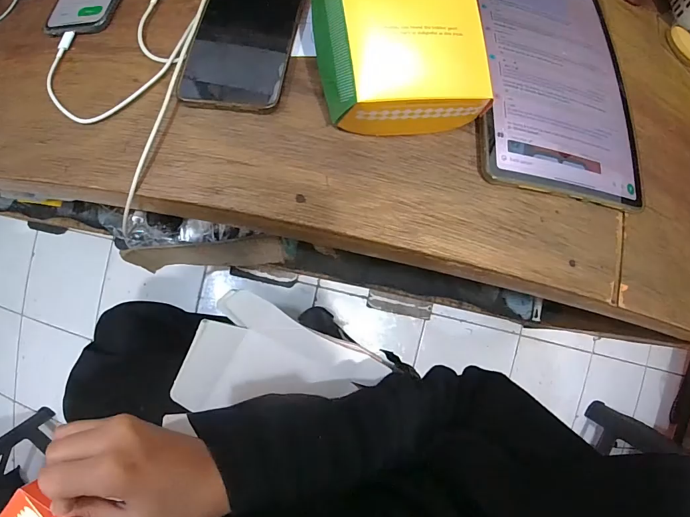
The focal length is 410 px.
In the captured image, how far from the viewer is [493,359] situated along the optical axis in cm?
108.1

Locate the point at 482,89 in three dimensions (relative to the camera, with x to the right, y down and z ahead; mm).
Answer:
(89, -109, 235)

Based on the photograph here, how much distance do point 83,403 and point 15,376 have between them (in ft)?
3.198

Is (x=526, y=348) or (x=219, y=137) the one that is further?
(x=526, y=348)

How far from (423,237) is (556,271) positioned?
0.373 ft

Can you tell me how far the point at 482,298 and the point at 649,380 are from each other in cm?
86.7

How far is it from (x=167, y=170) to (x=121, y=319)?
296mm

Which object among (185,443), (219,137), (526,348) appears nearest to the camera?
(185,443)

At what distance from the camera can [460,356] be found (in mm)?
1072

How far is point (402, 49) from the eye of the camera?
0.719ft

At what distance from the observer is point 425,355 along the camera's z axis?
1.069 metres

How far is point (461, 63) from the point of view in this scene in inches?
8.95

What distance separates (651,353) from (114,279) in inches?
71.22

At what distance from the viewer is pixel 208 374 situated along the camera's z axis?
0.347 meters

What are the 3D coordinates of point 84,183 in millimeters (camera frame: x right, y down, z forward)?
(-198, -63, 262)

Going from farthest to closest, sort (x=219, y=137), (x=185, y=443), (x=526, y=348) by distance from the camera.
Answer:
1. (x=526, y=348)
2. (x=219, y=137)
3. (x=185, y=443)

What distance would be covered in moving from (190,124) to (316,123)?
0.092 metres

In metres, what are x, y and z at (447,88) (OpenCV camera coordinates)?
(0.064, -0.105, 0.230)

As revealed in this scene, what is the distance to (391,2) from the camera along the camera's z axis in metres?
0.210

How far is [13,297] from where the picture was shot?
0.978m

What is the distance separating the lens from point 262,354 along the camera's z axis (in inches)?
13.87

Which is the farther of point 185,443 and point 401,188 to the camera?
point 401,188
